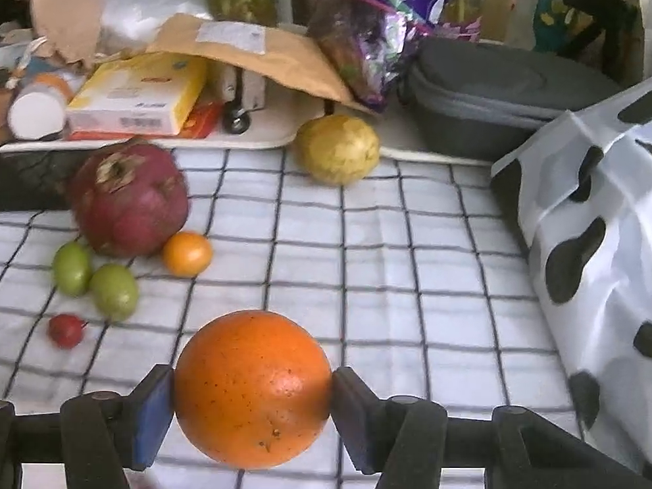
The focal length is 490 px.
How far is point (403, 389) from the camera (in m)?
0.247
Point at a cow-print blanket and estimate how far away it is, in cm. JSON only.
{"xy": [645, 202], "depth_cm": 23.5}
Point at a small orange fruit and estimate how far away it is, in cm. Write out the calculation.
Position in the image: (188, 253)
Edge pixels: (170, 271), (204, 237)
Apparent size = sqrt((204 - 170)**2 + (271 - 237)**2) = 48 px
Actual size ~ 3.0 cm
Depth = focal length * actual size / apparent size = 490 * 3.0 / 48 = 30.6 cm
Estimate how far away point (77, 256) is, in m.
0.299
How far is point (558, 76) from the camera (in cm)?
34.1
